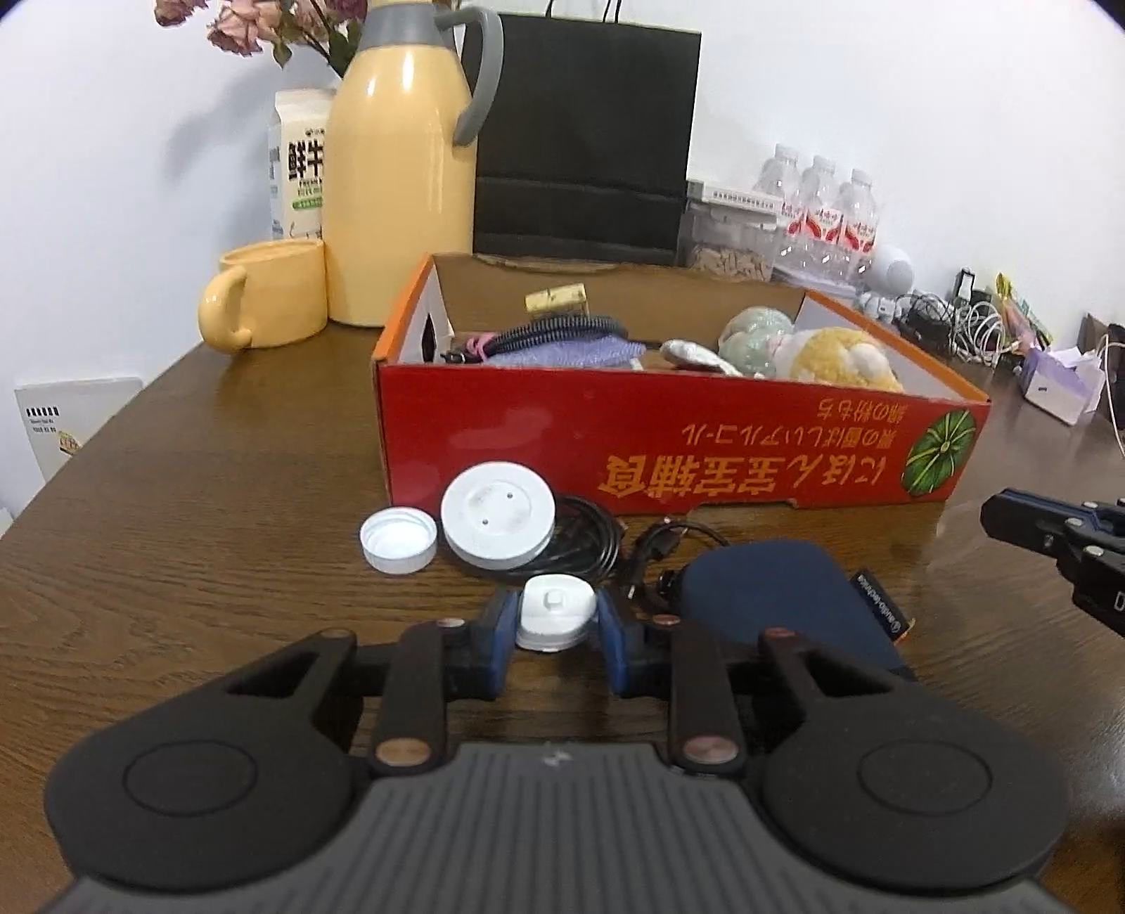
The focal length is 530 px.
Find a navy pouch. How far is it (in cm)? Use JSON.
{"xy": [774, 598], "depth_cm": 15.4}
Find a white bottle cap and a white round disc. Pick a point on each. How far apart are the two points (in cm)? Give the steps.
White bottle cap: pixel (398, 540), depth: about 19.2 cm
White round disc: pixel (498, 519), depth: about 18.3 cm
Difference across the image: about 4.1 cm
Depth difference = 19.2 - 18.3 = 0.9 cm
Total distance = sqrt(difference across the image^2 + depth difference^2) = sqrt(4.1^2 + 0.9^2) = 4.2 cm
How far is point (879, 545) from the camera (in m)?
0.228
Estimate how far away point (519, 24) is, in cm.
40.8
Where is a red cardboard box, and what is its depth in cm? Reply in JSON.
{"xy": [676, 451], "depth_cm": 21.2}
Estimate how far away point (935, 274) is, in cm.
67.1
